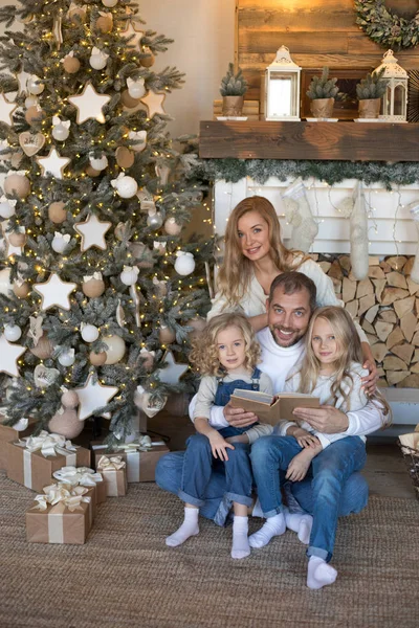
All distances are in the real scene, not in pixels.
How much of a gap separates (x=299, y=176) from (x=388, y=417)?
123cm

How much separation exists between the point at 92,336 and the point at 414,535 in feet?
4.53

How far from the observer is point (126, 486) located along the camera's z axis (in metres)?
3.01

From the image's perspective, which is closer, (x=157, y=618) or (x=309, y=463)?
(x=157, y=618)

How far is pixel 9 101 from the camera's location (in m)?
3.28

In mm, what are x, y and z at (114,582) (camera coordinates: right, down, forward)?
(-281, 797, 2312)

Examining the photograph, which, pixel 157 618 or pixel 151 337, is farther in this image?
pixel 151 337

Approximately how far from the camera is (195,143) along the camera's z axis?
3689 mm

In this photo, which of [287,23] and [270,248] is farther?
[287,23]

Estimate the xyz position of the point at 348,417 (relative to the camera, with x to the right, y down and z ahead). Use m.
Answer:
(0.46, 0.34, 2.61)

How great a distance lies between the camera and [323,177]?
3520mm

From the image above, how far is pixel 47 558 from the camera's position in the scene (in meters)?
2.46

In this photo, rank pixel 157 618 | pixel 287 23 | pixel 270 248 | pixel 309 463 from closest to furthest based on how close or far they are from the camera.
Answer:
pixel 157 618 < pixel 309 463 < pixel 270 248 < pixel 287 23

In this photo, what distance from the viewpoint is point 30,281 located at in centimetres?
321

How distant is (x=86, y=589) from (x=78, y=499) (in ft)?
1.33

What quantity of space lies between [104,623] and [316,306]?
1.37 meters

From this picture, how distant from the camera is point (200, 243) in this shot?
11.4 feet

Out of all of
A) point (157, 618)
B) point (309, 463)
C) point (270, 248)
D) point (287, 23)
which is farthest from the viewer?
point (287, 23)

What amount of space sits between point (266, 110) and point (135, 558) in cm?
209

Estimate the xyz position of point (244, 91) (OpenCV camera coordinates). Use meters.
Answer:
(0.16, -1.01, 3.53)

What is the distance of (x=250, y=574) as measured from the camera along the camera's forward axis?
238 centimetres

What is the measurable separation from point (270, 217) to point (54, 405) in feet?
3.79

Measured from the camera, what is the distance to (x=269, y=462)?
254cm
